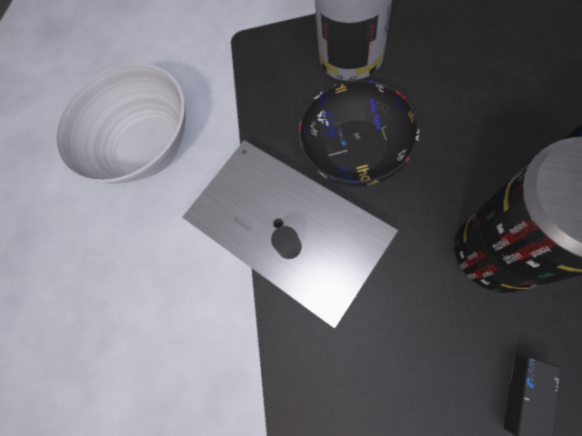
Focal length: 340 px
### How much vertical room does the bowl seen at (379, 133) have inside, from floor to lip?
approx. 1.1 inches

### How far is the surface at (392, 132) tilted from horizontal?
approx. 32°

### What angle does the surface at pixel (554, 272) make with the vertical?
approx. 0°

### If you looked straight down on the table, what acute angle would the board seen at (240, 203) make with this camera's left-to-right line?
approx. 36°

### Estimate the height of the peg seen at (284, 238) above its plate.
approx. 1.0 inches

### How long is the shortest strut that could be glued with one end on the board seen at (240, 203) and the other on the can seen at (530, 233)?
approx. 1.8 inches

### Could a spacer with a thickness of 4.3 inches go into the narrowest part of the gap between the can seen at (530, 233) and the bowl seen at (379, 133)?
no

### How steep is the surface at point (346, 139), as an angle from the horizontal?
approx. 0°

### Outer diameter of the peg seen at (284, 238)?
approx. 0.8 inches

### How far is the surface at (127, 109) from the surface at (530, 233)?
approx. 14.6 inches

